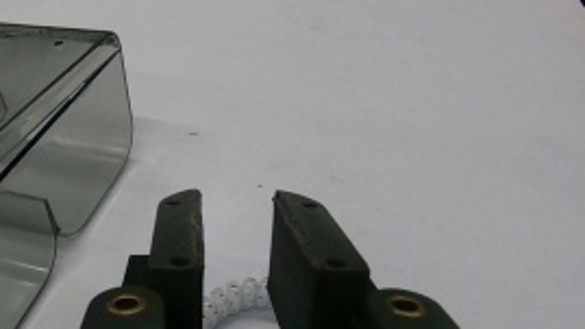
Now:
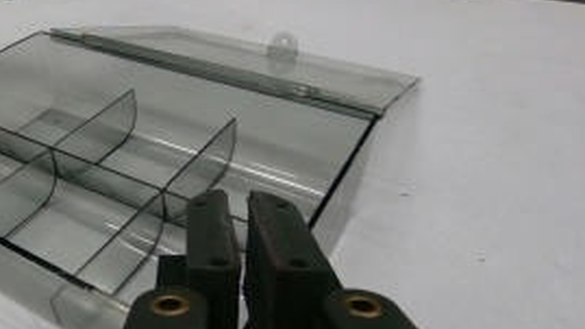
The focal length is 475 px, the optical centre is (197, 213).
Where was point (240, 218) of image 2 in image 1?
[10, 186]
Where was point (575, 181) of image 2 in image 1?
[361, 94]
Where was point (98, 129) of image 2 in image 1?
out of view
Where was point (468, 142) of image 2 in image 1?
[264, 72]
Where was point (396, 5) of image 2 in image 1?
out of view
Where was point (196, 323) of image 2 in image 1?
on the gripper
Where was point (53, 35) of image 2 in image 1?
out of view
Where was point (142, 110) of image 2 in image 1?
out of view
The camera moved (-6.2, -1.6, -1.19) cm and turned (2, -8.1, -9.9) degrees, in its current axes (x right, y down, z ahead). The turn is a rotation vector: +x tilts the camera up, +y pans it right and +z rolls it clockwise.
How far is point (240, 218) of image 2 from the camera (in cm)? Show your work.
In image 1: (10, 186)
Lens distortion: small
Without the rotation = (10, 186) rotated by (-2, 8.1, 9.9) degrees = (90, 179)
Parallax in x = 90 − 240 = -150 px
Pixels from centre = 90 − 197 = -107 px
Depth = (focal length × move right − pixels from centre × move ahead) ÷ parallax = (475 × (-6.2) − (-107) × (-1.19)) ÷ (-150) = (-2945 − 127.33) ÷ (-150) = -3072.33 ÷ (-150) = 20.5 cm
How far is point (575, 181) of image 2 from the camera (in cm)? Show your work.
In image 1: (361, 94)
Lens distortion: small
Without the rotation = (361, 94) rotated by (-2, 8.1, 9.9) degrees = (457, 142)
Parallax in x = 457 − 575 = -118 px
Pixels from centre = 457 − 197 = 260 px
Depth = (focal length × move right − pixels from centre × move ahead) ÷ parallax = (475 × (-6.2) − 260 × (-1.19)) ÷ (-118) = (-2945 − (-309.4)) ÷ (-118) = -2635.6 ÷ (-118) = 22.3 cm
